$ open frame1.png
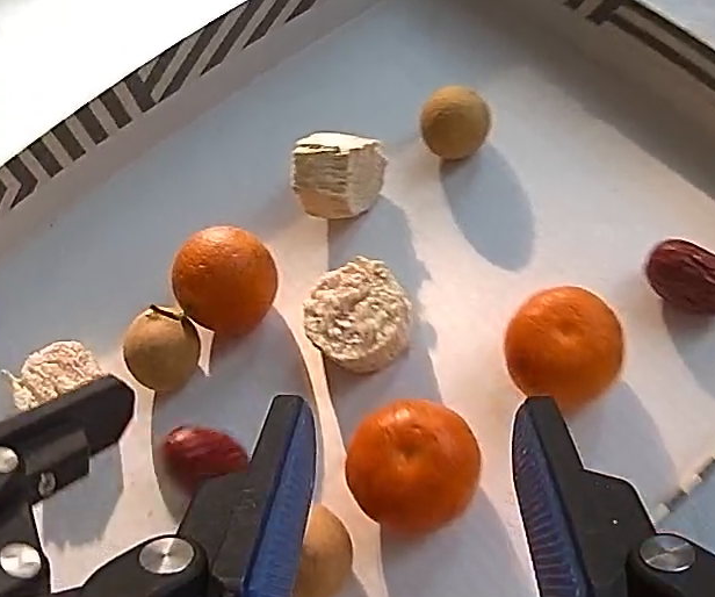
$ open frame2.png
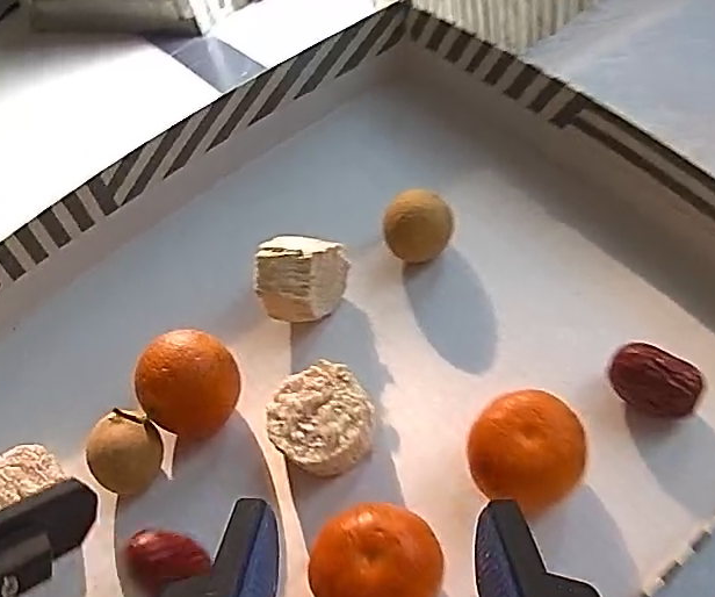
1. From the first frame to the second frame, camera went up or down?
up
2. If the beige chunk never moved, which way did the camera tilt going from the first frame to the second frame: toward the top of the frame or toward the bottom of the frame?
toward the top of the frame
